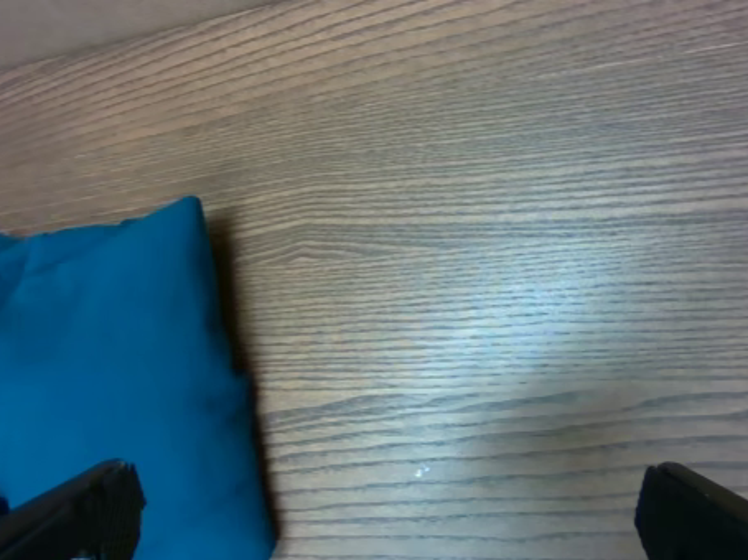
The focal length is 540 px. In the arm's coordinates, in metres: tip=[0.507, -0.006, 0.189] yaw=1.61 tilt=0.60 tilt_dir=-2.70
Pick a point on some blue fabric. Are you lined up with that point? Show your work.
Blue fabric: at (55, 348)
Going straight down, the gripper lands at: (488, 403)
Offset right in the image ≈ -0.241 m
Offset up in the image ≈ 0.028 m
Image right, in the arm's axes = (cos(yaw), sin(yaw)) = (cos(1.61), sin(1.61)) = (-0.039, 0.999)
Image up, in the arm's axes = (-sin(yaw), cos(yaw)) = (-0.999, -0.039)
Move = offset right × image right + offset up × image up = -0.241 × (-0.039, 0.999) + 0.028 × (-0.999, -0.039) = (-0.019, -0.242) m
Target = tip + move = (0.507, -0.006) + (-0.019, -0.242) = (0.488, -0.248) m
Length of the move = √((-0.019)² + (-0.242)²) = 0.243 m
Lined up (within 0.02 m)? 0.243 ≥ 0.02, so no
